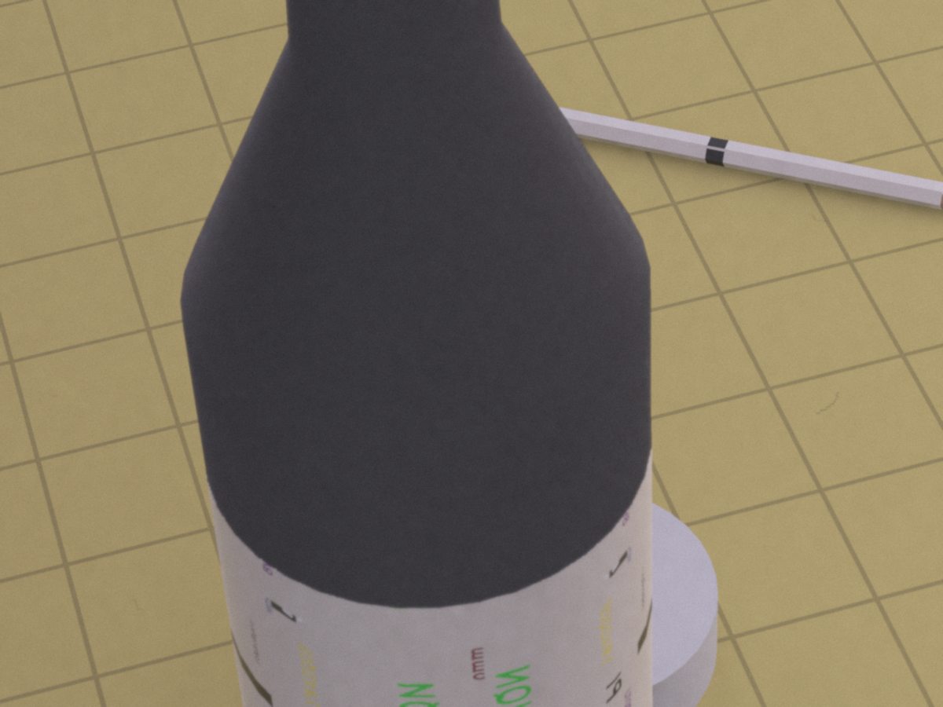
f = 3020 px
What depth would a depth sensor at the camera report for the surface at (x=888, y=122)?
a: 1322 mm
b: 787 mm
b

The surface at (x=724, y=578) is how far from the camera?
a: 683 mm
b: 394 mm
a

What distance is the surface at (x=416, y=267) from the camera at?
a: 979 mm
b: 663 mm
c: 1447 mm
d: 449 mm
d

